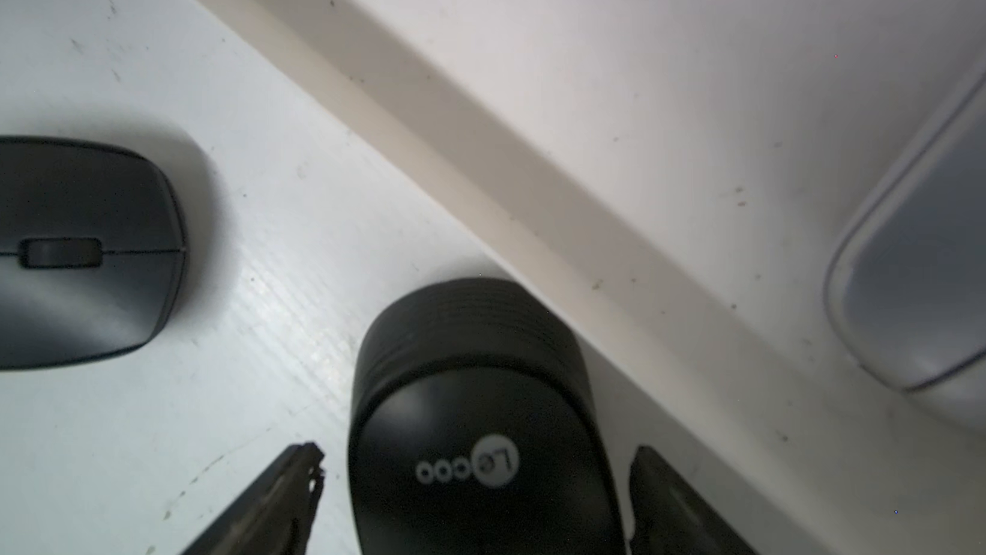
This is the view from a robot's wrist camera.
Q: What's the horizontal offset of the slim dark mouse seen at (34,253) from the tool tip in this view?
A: Left: 4.1 inches.
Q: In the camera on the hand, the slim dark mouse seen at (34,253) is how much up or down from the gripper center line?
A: Up: 1.6 inches.
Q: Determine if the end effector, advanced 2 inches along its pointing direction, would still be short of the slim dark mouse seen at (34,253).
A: No.
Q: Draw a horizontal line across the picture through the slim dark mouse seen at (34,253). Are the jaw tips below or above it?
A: Below.
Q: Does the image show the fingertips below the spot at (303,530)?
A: No.
